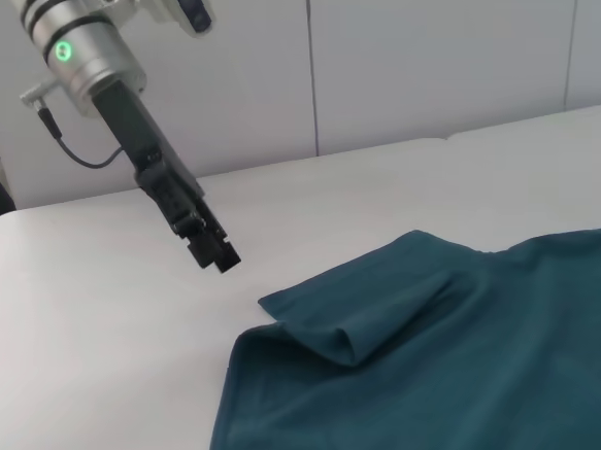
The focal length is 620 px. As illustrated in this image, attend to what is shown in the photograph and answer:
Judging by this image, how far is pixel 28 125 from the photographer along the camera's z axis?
75.9 centimetres

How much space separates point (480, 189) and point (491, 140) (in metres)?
0.17

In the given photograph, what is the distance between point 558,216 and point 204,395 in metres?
0.41

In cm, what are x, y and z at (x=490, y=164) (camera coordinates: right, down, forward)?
(23.7, -7.6, 78.4)

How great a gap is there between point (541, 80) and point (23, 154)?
716mm

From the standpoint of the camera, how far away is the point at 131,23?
734 millimetres

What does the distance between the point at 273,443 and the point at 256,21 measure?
0.54 m

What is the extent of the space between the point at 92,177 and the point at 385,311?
1.577 feet

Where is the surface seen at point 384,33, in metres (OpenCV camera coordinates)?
(0.109, -0.251, 0.817)

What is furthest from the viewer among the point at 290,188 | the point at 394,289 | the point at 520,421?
the point at 290,188

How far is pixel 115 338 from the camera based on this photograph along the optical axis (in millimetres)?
521

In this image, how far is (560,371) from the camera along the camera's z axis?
0.44 metres

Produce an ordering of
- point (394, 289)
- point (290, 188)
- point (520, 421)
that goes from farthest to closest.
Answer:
1. point (290, 188)
2. point (394, 289)
3. point (520, 421)

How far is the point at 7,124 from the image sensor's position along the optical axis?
75.2 centimetres

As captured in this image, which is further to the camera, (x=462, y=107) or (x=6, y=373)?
(x=462, y=107)

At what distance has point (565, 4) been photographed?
0.86m

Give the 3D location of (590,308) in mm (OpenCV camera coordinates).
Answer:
(229, 66, 499)

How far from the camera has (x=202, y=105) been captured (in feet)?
2.63

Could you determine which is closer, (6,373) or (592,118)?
(6,373)

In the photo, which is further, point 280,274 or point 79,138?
point 79,138

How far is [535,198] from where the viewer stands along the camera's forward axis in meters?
0.69

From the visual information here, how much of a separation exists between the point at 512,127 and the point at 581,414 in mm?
575

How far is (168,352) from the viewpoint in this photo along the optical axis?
49.8 cm
